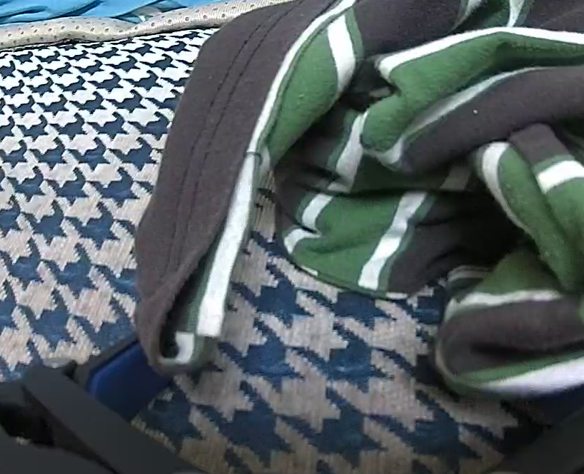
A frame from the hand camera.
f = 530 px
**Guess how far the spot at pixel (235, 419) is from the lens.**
137 mm

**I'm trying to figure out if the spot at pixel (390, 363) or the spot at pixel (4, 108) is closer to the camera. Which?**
the spot at pixel (390, 363)

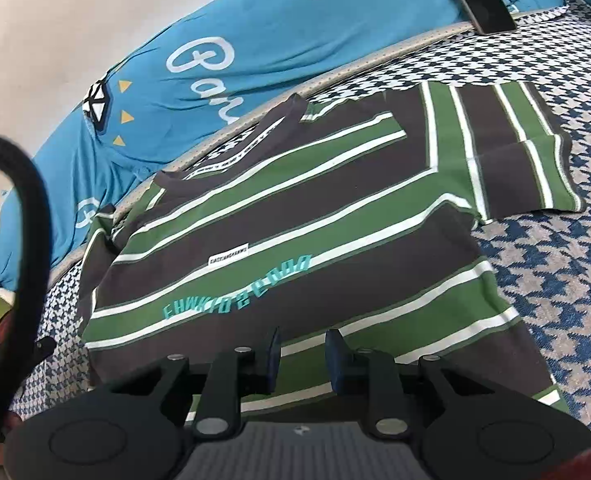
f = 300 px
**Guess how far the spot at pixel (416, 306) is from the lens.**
163 mm

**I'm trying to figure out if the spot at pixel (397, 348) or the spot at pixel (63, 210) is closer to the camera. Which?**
the spot at pixel (397, 348)

